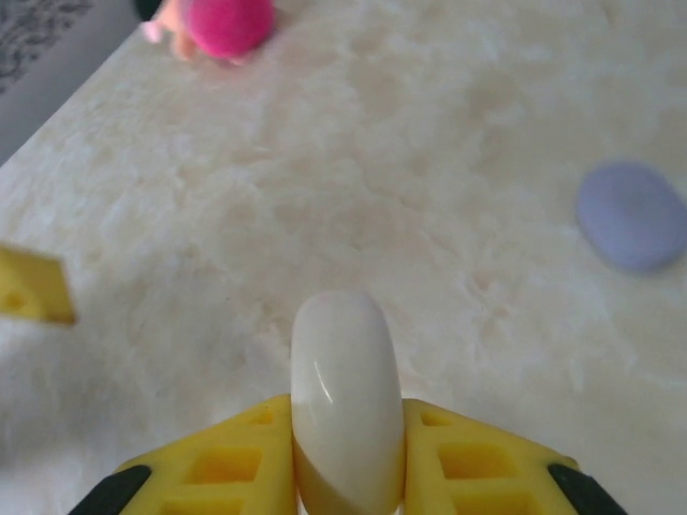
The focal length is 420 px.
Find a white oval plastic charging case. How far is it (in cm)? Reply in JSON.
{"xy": [341, 366], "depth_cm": 7.1}
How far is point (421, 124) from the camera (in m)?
0.311
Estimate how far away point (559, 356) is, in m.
0.216
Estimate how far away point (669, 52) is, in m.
0.262
